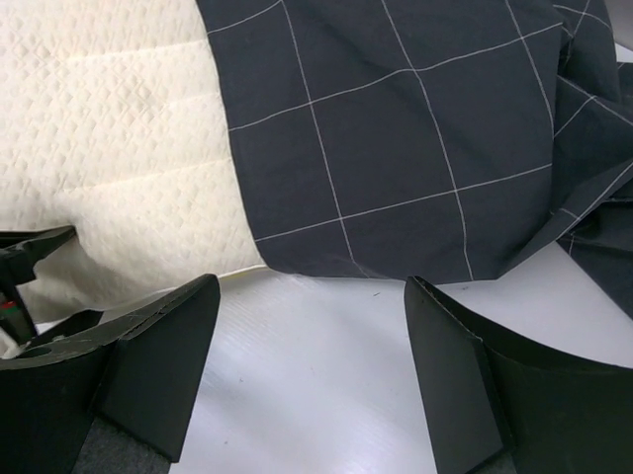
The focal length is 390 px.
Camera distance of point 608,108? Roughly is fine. 11 in
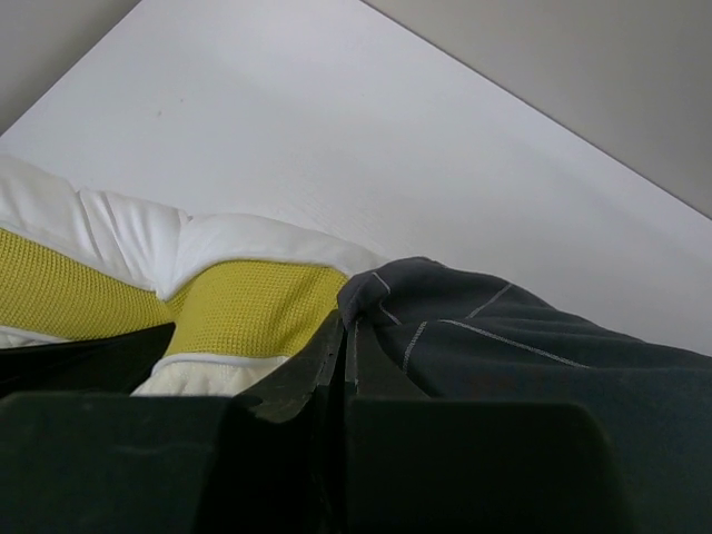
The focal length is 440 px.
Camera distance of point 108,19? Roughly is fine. 23 in
